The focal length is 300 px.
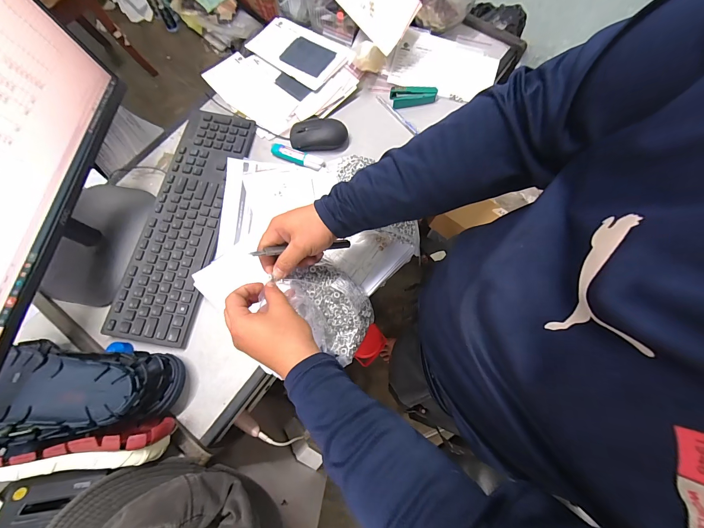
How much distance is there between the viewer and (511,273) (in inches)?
9.64

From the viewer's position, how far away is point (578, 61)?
224mm

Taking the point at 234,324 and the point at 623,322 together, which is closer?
the point at 623,322

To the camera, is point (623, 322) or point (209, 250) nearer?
point (623, 322)

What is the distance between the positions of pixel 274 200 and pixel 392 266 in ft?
0.769

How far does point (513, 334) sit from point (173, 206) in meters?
0.543

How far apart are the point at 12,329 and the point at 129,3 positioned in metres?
1.908

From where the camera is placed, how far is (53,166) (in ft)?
1.313

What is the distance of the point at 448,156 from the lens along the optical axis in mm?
287

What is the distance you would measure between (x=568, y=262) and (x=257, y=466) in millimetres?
634

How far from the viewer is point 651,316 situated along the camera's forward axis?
14.6 centimetres

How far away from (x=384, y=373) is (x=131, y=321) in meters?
0.872

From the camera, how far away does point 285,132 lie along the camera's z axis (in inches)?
22.91

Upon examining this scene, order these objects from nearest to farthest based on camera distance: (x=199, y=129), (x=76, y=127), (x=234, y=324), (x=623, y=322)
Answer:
(x=623, y=322) < (x=234, y=324) < (x=76, y=127) < (x=199, y=129)

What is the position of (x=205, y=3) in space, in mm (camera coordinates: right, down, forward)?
(-682, -1210, 1384)

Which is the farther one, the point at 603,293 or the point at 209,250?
the point at 209,250

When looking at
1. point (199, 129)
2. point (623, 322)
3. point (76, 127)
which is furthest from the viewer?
point (199, 129)

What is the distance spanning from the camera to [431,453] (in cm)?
25.9

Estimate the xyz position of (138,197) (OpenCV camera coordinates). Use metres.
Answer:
(-0.388, -0.122, 0.543)

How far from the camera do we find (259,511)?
39.5 cm

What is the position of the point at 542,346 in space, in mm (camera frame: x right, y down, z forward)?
(132, 57, 207)

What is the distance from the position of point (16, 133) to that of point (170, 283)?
25.5 cm

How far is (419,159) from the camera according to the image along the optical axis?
0.305 metres
